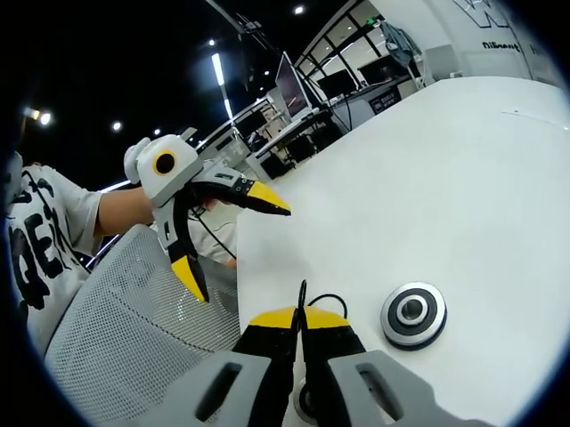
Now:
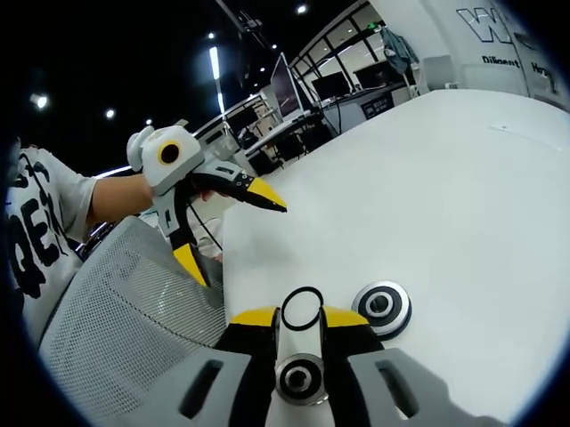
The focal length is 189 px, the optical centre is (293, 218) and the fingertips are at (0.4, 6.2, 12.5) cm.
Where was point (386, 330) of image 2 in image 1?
[420, 340]
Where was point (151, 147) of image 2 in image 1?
[146, 158]
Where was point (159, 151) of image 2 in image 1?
[154, 162]
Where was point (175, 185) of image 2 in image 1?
[174, 195]
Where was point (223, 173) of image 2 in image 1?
[223, 179]
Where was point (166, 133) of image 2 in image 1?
[160, 143]
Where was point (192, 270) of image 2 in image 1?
[189, 285]
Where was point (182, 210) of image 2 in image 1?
[181, 221]
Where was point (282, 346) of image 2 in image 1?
[301, 349]
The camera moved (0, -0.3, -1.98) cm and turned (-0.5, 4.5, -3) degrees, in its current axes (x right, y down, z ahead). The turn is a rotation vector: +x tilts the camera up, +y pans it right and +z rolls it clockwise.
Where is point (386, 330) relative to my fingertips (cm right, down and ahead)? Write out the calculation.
Same point in image 1: (420, 340)
Lens distortion: too large to triangulate
Depth by eye ≈ 9.4 cm
Right of the camera ≈ 6.0 cm
Down from the camera ≈ 7.2 cm
From the fingertips = (right, down, depth) - fingertips = (6.0, 7.2, 9.4) - (0.4, 6.2, 12.5) = (5.6, 1.0, -3.1) cm
Would the fingertips close on that exact spot? no
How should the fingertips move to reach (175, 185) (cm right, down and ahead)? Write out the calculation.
Same point in image 1: (174, 195)
Lens distortion: too large to triangulate
Depth by eye ≈ 19.5 cm
Right of the camera ≈ -14.2 cm
Down from the camera ≈ -4.0 cm
From the fingertips = (right, down, depth) - fingertips = (-14.2, -4.0, 19.5) - (0.4, 6.2, 12.5) = (-14.6, -10.2, 7.0) cm
Would the fingertips close on that exact spot? no
